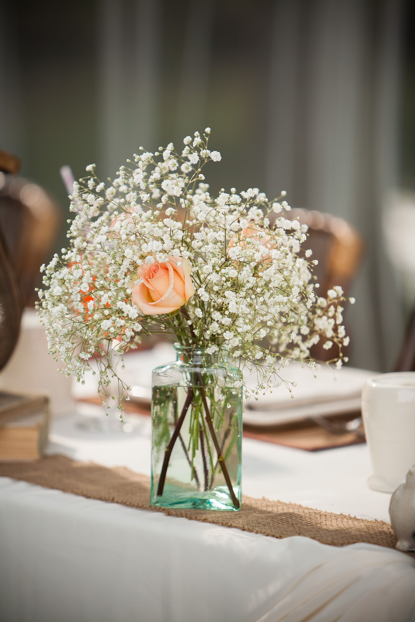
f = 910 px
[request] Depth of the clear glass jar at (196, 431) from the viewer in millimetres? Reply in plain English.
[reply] The camera sees the clear glass jar at (196, 431) at a depth of 760 mm.
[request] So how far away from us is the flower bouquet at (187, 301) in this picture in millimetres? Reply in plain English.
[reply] Measured from the camera, the flower bouquet at (187, 301) is 742 mm away.
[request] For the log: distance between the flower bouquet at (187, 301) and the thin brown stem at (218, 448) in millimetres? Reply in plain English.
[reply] Going straight from the flower bouquet at (187, 301) to the thin brown stem at (218, 448) covers 127 mm.
